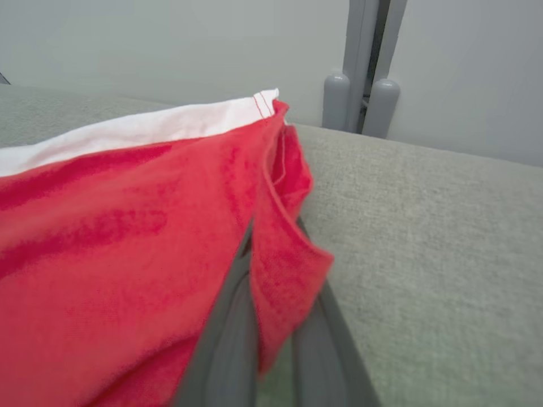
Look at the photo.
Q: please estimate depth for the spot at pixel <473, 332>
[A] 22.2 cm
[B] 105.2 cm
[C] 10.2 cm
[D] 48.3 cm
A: [C]
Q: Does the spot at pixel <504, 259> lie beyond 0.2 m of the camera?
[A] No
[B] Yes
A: [A]
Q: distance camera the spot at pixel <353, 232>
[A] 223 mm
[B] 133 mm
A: [B]
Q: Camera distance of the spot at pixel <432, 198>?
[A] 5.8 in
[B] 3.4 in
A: [A]
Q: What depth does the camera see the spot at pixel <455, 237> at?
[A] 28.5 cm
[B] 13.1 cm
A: [B]
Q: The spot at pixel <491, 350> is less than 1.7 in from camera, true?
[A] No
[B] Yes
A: [A]
